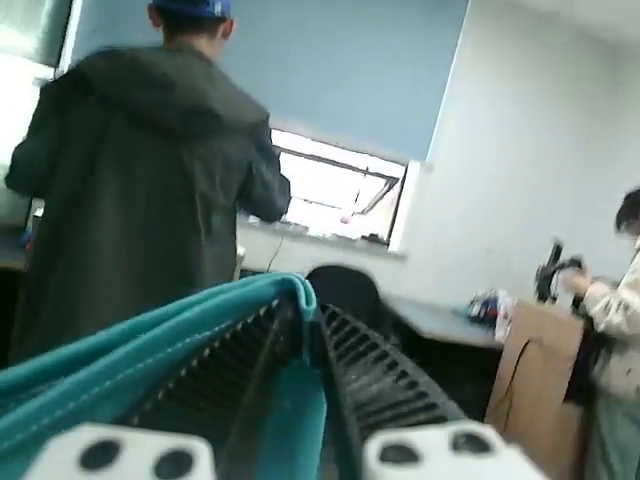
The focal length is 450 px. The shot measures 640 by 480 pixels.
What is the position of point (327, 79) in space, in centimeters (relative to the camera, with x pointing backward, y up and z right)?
(-250.3, 89.1, -0.9)

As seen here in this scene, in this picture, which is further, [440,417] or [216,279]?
[216,279]

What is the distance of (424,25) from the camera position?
2556mm

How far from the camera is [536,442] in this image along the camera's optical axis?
5.299 feet

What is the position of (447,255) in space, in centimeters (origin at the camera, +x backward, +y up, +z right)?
(-287.6, -9.7, 75.5)

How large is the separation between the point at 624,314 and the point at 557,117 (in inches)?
71.38

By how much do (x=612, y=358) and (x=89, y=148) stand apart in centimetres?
164.1

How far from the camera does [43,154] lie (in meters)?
1.105

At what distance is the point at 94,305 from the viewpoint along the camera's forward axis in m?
1.017

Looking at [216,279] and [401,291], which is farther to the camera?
[401,291]

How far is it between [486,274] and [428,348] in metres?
1.074

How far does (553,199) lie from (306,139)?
1637 millimetres

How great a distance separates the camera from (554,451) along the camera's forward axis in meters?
1.557

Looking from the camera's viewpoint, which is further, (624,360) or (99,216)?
(624,360)

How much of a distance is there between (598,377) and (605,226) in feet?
5.940

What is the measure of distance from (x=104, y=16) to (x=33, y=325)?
1.846m

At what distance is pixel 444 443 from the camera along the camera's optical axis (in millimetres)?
74

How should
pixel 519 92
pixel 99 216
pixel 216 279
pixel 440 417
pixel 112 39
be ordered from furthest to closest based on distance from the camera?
pixel 519 92 > pixel 112 39 > pixel 216 279 > pixel 99 216 > pixel 440 417

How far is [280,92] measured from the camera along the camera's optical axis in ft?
8.091

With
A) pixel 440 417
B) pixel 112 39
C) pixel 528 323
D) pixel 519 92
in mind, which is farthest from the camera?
pixel 519 92

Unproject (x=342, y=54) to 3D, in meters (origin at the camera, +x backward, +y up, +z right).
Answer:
(-2.496, 1.026, 0.074)

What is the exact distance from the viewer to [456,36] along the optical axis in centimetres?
260.2

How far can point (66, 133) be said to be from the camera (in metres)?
1.073
